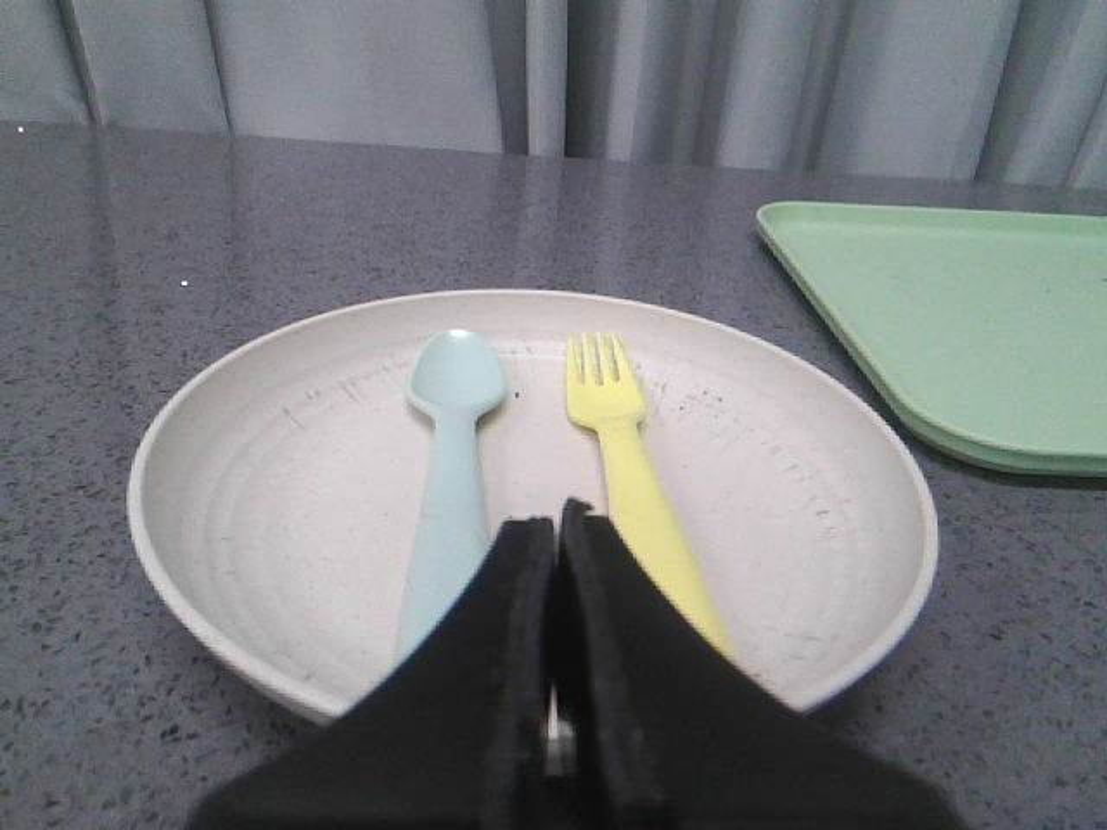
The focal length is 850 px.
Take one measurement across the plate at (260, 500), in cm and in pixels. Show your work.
Real size ≈ 18.9 cm
Opposite edges: (128, 508), (929, 494)
Size in the image = sqrt((929 - 128)^2 + (508 - 494)^2) = 801 px
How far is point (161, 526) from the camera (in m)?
0.194
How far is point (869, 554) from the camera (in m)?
0.218
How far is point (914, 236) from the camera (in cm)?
49.3
